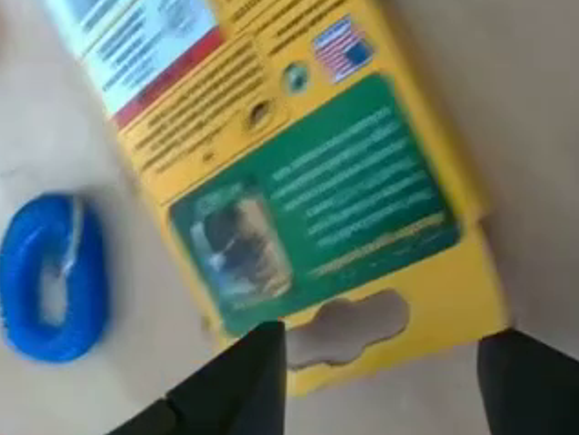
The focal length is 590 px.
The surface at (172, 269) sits 16 centimeters from the camera.
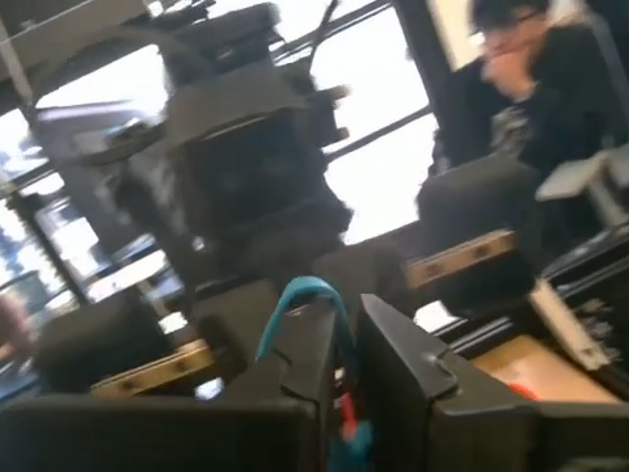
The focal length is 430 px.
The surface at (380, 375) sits 8 centimeters from the camera.
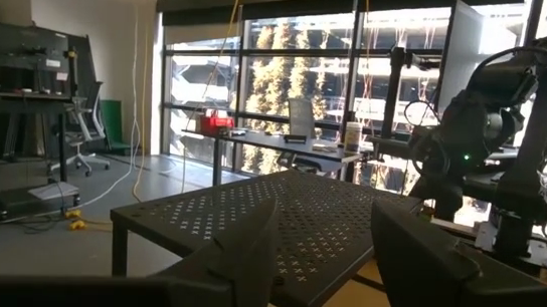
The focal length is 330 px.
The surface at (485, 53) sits 121 centimeters from the camera.
